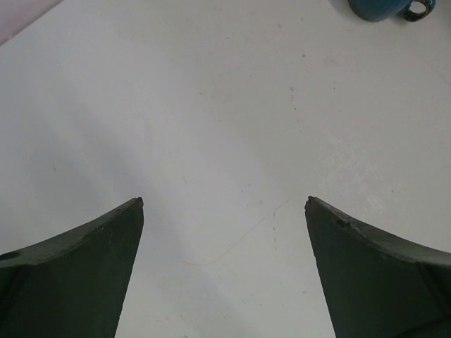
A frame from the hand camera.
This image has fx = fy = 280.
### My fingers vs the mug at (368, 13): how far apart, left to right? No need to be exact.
Right 18 cm

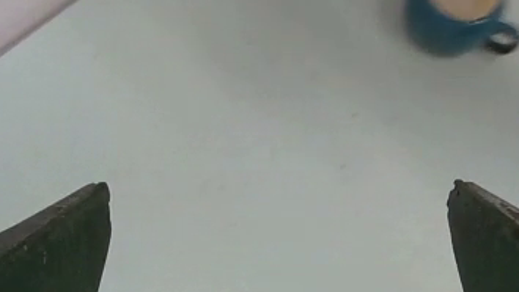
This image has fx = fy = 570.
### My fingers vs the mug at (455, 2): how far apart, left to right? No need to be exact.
Right 14 cm

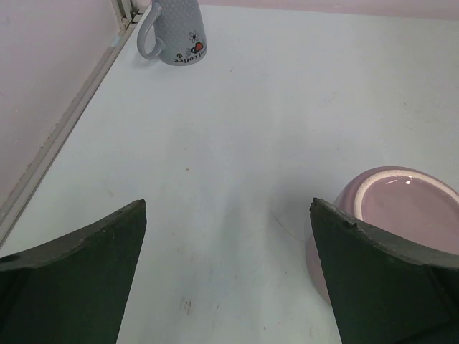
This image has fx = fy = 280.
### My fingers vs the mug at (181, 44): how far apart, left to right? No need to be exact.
Left 6 cm

